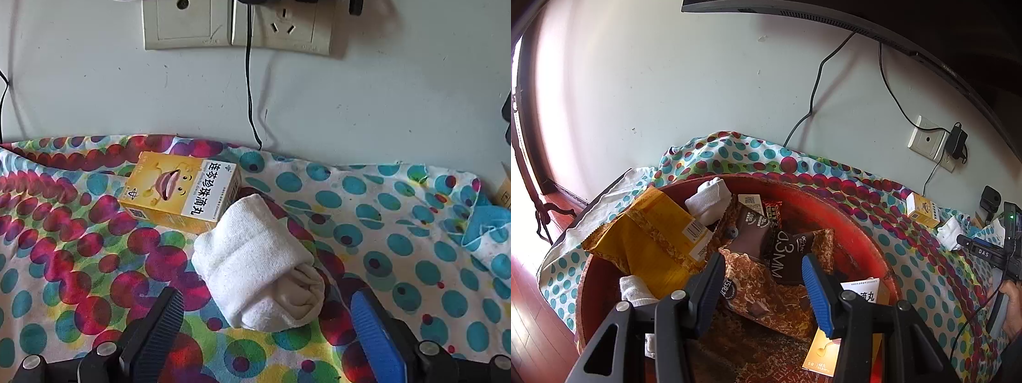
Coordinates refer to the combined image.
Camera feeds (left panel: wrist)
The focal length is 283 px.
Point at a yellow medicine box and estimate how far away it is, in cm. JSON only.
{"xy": [180, 191], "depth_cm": 19.7}
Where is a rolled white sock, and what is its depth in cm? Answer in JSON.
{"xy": [262, 268], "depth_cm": 13.8}
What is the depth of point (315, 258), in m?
0.182
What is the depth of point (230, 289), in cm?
14.1
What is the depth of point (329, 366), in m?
0.147
